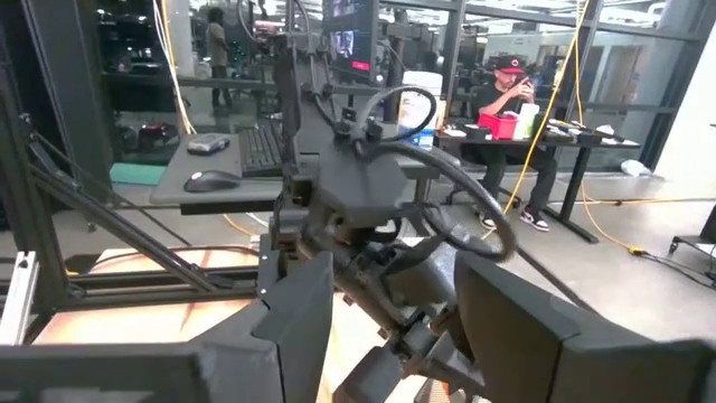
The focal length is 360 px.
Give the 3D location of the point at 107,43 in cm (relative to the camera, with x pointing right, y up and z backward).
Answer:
(-216.2, 132.9, -301.7)

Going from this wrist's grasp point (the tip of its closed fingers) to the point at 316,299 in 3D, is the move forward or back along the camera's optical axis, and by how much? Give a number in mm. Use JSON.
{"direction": "back", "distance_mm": 29}

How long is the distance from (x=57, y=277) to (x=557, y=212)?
349.8 centimetres

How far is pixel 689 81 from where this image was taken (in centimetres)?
422.0

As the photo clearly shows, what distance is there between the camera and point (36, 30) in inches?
84.54

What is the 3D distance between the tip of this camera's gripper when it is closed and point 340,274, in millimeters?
189

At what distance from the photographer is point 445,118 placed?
8.515ft

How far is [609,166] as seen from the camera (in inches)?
184.12

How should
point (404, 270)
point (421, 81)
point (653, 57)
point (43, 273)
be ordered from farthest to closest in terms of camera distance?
point (653, 57) > point (421, 81) > point (43, 273) > point (404, 270)

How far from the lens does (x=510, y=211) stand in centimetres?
325.9

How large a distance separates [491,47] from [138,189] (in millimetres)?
3570

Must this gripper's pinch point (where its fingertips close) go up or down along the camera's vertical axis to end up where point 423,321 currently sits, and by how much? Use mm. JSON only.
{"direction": "down", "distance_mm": 71}

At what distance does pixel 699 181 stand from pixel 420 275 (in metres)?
5.612

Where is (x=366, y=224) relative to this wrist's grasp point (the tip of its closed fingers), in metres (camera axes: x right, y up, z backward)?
(-0.009, 0.001, -0.162)

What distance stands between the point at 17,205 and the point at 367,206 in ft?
1.667

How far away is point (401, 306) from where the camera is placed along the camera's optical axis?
10.93 inches

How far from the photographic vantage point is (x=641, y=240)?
294.3 cm

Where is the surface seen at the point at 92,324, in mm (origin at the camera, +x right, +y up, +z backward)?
(-399, -180, -525)

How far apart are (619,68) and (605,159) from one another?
1.120 m

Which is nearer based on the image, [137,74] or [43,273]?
[43,273]

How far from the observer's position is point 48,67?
88.91 inches

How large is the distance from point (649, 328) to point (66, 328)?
2.488m

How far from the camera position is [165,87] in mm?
3258

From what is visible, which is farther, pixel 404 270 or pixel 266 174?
pixel 266 174

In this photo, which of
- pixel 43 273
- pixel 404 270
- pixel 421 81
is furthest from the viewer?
pixel 421 81

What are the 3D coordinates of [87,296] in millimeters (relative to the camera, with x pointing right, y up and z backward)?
(-429, -147, -556)

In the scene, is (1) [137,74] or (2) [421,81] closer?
(2) [421,81]
